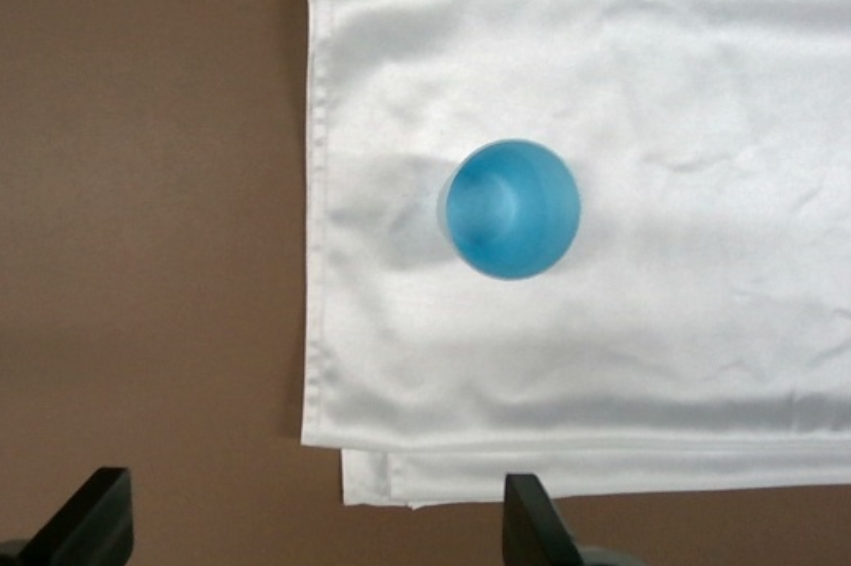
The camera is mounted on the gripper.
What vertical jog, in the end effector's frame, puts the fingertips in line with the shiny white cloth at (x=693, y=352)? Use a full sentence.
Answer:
In the gripper's frame, the vertical correction needed to align with the shiny white cloth at (x=693, y=352) is 0.025 m down.
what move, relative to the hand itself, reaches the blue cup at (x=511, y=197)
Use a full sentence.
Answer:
To land the fingertips on the blue cup at (x=511, y=197), translate the gripper 0.112 m right, 0.083 m up and 0.268 m forward.
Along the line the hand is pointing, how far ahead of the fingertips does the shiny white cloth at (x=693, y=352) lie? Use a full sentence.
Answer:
Moving straight along its axis, the tool tip reaches the level of the shiny white cloth at (x=693, y=352) after 0.274 m.
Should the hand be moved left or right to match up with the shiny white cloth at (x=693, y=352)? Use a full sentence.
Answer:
To center on the shiny white cloth at (x=693, y=352), the arm must translate right.
